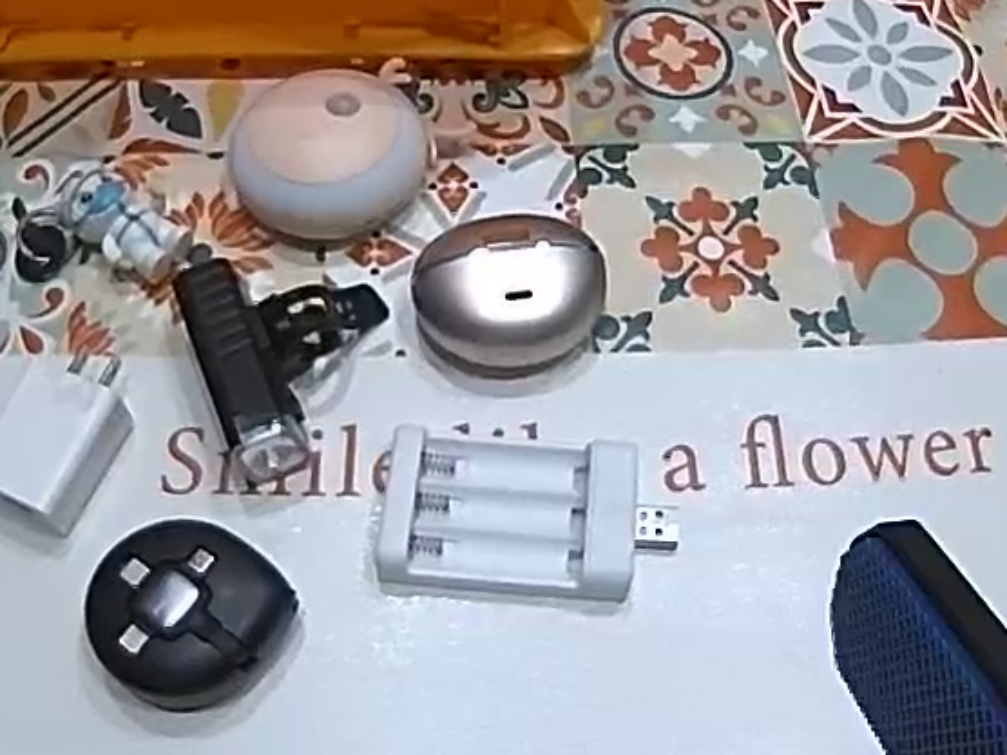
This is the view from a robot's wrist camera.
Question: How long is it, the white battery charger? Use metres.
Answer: 0.090 m.

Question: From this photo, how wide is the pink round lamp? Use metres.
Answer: 0.073 m.

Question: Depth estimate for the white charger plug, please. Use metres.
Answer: 0.337 m.

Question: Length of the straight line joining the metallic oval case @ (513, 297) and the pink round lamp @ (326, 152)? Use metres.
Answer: 0.086 m.

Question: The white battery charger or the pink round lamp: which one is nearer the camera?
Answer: The white battery charger.

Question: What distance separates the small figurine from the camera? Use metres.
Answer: 0.394 m.

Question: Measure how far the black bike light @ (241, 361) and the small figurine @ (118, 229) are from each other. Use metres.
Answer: 0.082 m.

